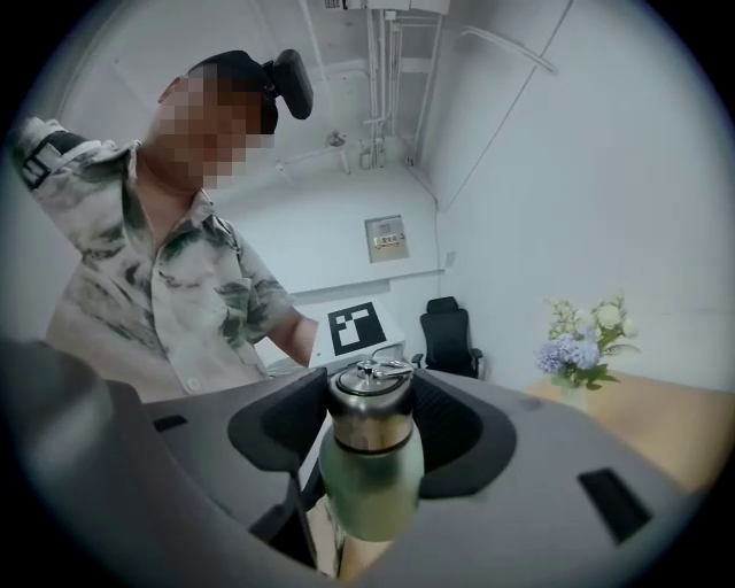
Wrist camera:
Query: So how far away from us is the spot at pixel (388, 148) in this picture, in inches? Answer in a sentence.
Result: The spot at pixel (388, 148) is at a depth of 75.3 inches.
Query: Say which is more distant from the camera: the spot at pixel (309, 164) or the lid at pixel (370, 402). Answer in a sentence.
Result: In terms of distance to the camera, between the spot at pixel (309, 164) and the lid at pixel (370, 402) the larger belongs to the spot at pixel (309, 164).
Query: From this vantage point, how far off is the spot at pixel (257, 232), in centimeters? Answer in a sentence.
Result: The camera sees the spot at pixel (257, 232) at a depth of 219.9 centimeters.
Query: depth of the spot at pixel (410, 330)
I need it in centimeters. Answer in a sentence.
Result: In camera coordinates, the spot at pixel (410, 330) has a depth of 203.1 centimeters.
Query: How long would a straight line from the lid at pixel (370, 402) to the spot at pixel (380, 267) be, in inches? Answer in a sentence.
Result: The direct distance between the lid at pixel (370, 402) and the spot at pixel (380, 267) works out to 80.0 inches.
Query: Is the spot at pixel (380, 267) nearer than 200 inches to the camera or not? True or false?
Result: True
